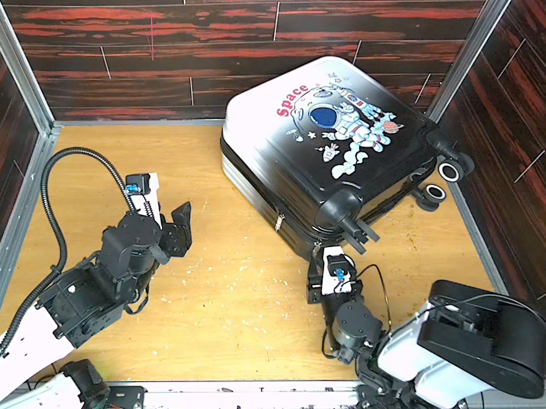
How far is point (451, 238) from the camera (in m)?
0.98
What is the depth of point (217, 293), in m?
0.90
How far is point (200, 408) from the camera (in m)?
0.76
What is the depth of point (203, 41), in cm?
104.2
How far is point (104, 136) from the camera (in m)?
1.21
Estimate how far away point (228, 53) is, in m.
1.08
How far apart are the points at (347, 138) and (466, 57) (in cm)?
46.4
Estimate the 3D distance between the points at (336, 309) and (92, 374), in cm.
43.8
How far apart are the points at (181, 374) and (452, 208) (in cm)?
77.1
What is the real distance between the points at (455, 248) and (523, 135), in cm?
30.1
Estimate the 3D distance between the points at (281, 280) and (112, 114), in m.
0.71
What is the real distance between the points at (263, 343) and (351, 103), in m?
0.57
